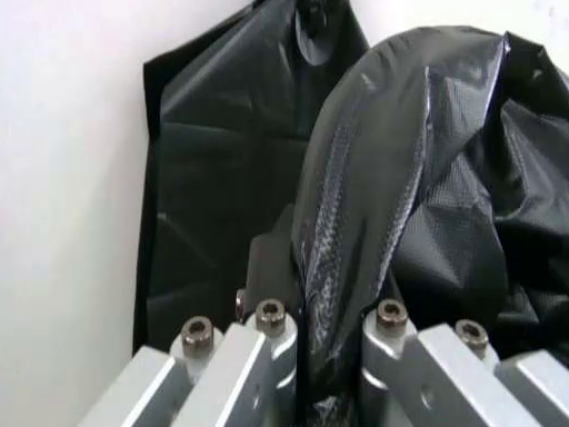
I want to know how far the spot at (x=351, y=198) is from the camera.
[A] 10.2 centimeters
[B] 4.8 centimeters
[A]
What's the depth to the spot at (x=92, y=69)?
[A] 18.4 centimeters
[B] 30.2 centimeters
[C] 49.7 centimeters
[B]
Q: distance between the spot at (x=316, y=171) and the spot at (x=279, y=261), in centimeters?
2.3 centimeters
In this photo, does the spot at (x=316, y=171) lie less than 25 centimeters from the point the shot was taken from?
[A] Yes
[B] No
[A]
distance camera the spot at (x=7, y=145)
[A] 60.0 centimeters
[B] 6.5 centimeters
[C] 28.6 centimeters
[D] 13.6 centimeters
[C]
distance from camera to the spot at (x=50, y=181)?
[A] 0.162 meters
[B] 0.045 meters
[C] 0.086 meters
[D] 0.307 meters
[D]
